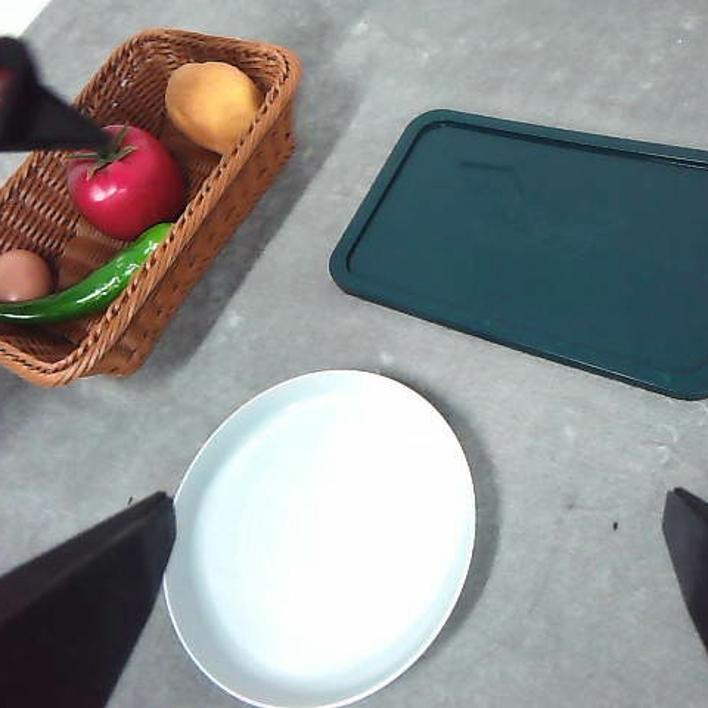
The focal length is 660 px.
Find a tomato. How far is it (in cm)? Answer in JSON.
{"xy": [127, 188], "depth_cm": 48.1}
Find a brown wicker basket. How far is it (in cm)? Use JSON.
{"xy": [31, 214], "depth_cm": 52.7}
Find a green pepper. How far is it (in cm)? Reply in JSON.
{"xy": [90, 295], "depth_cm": 47.2}
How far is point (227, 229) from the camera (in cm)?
50.1
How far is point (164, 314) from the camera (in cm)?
47.5
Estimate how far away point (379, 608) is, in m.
0.35
